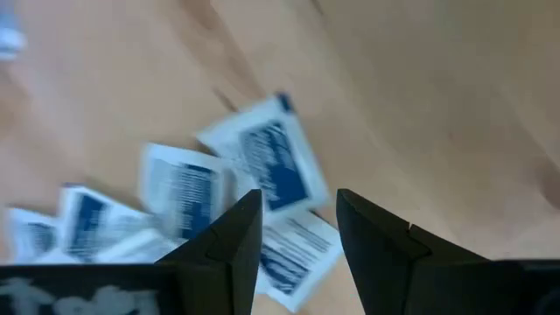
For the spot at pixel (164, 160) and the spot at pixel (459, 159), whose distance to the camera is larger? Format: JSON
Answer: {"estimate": "spot at pixel (164, 160)"}
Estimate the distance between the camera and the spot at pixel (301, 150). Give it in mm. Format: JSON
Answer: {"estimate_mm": 125}
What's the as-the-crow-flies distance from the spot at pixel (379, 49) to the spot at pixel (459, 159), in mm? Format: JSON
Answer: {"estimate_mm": 54}
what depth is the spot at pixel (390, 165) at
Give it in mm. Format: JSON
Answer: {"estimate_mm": 119}
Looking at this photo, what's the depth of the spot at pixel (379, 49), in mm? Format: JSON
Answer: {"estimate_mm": 112}
